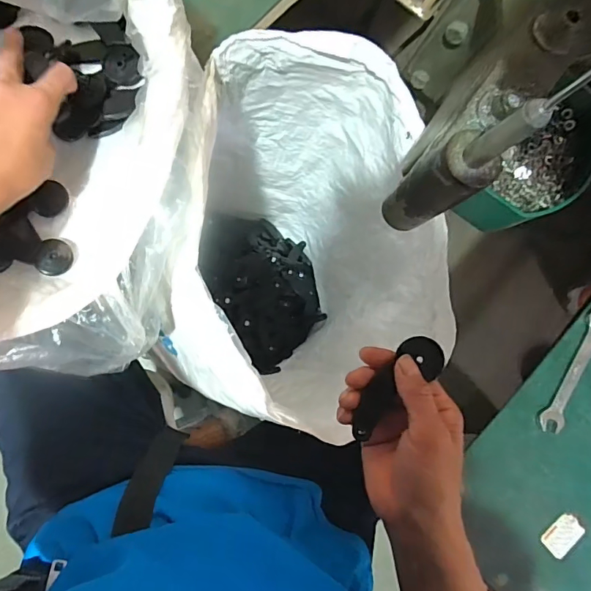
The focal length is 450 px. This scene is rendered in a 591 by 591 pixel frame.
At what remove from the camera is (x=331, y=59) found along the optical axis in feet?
1.572

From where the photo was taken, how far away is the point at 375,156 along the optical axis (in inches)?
22.63

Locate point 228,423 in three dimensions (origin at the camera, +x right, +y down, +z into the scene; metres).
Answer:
(-0.092, 0.173, 0.588)

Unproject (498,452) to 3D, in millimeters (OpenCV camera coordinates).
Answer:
(206, 164, 487)

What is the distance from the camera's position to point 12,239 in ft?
1.256

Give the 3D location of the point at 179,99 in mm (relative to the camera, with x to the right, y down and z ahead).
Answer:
(-96, -158, 355)

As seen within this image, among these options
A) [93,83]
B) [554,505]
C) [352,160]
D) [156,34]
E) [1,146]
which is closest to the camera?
[1,146]

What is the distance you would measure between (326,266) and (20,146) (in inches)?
23.42

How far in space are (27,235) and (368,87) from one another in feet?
1.293

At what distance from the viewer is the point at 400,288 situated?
0.555 m

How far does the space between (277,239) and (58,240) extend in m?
0.554

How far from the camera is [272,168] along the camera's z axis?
718mm

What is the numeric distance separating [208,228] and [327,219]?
23.0 centimetres

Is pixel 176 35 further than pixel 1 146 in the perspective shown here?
Yes

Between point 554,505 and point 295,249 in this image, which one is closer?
point 554,505

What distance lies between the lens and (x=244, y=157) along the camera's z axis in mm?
685

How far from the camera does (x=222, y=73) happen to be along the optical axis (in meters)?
0.445

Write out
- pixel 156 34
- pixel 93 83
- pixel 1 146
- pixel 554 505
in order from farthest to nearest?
pixel 554 505 > pixel 93 83 > pixel 156 34 > pixel 1 146

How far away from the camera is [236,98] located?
0.526 m

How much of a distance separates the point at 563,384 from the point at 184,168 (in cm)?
43.9

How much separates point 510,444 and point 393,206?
292 millimetres

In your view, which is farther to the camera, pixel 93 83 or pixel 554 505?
pixel 554 505

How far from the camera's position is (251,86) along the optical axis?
20.38 inches
